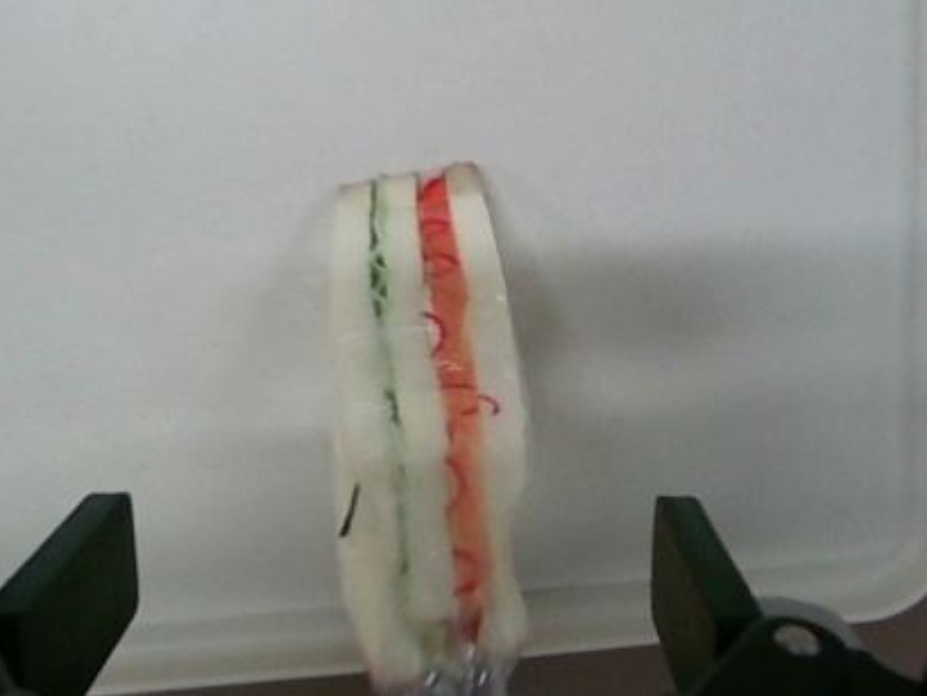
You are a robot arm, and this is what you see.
if the hand moves 0.061 m straight ahead, does it still fall short of the tray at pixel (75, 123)
(yes/no)
Answer: yes
The tray sideways from the fingers: how far (m)?
Answer: left 0.112
